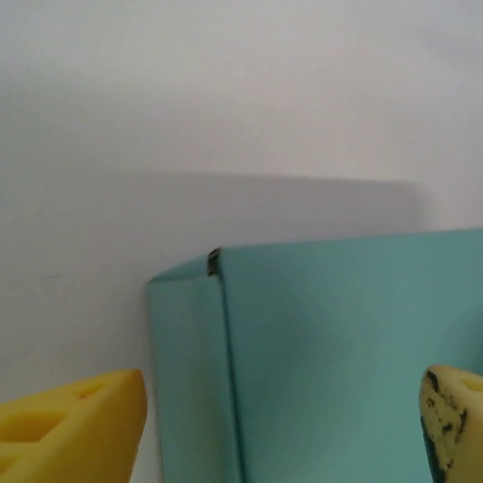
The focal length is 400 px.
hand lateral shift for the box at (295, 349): 0.1 inches right
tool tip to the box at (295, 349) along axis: 0.7 inches
